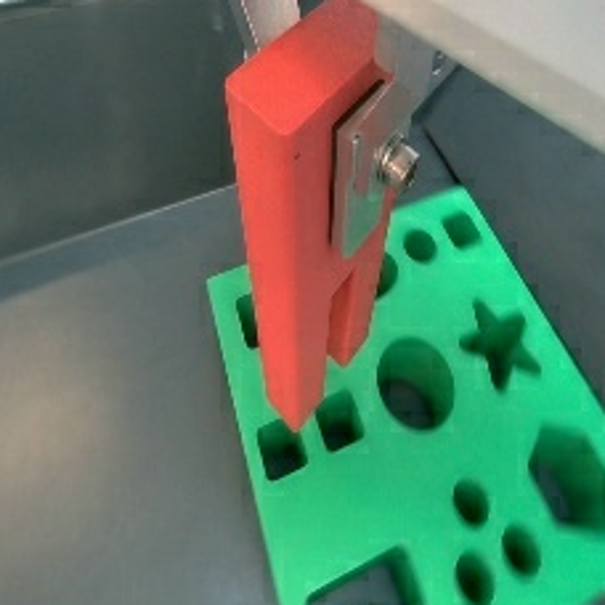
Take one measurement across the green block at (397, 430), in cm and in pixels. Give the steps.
Actual span: about 23.4 cm
Edge pixels: (247, 466), (588, 386)
Span in the image = sqrt((588 - 247)^2 + (466 - 386)^2) = 350 px
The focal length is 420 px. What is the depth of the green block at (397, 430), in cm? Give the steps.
Distance = focal length * actual span / span in the image = 420 * 23.4 / 350 = 28.1 cm
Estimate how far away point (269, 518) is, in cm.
23.9
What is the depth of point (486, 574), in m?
0.233
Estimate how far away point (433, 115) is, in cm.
46.1
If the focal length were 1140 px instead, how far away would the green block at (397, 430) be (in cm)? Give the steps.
Distance = focal length * actual span / span in the image = 1140 * 23.4 / 350 = 76.2 cm
